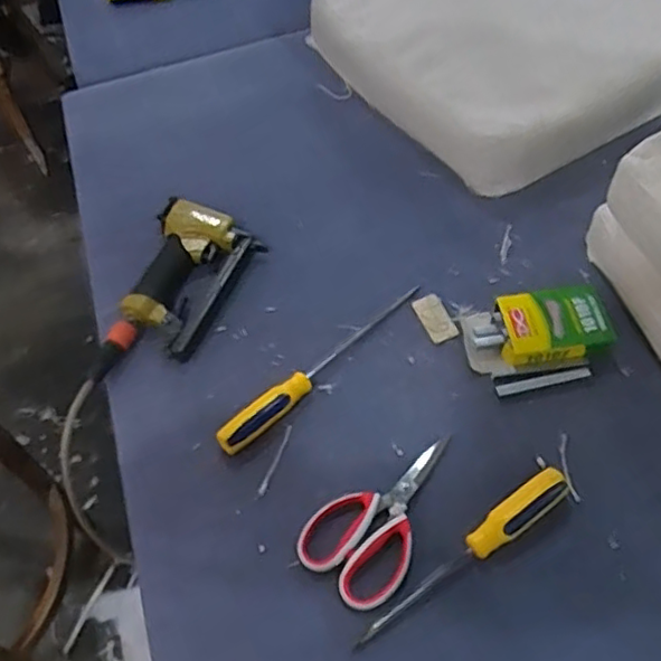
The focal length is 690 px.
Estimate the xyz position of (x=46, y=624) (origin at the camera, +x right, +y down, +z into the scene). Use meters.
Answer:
(-0.478, 0.494, 1.167)

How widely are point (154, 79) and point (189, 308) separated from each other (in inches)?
19.69

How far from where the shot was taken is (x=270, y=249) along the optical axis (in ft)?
2.84

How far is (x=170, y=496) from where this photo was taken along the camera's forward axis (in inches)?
28.20

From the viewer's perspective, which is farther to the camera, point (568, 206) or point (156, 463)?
point (568, 206)

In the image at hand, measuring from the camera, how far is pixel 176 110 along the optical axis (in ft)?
3.60

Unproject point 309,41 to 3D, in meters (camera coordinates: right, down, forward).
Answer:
(-0.035, -0.469, 1.108)

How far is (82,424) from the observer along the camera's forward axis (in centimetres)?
170.4

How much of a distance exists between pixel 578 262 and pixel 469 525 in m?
0.38

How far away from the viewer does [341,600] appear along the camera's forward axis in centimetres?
64.1

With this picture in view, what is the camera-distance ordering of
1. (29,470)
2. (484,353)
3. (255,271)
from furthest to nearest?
1. (29,470)
2. (255,271)
3. (484,353)

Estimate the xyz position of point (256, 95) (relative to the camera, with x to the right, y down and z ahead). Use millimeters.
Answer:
(-120, -383, 1112)

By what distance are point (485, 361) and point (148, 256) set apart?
44.2 centimetres

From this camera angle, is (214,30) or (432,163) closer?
(432,163)

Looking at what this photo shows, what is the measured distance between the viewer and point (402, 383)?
2.520 feet

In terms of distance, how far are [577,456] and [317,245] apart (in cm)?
39.5

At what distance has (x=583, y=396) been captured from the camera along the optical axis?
0.74m

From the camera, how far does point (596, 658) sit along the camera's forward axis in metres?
0.62

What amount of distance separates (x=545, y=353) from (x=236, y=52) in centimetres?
75.0

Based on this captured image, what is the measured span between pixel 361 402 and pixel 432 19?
1.935 ft

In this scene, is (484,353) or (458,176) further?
(458,176)

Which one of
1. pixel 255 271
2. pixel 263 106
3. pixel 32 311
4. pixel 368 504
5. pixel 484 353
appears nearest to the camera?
pixel 368 504

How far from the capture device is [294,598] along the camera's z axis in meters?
0.65
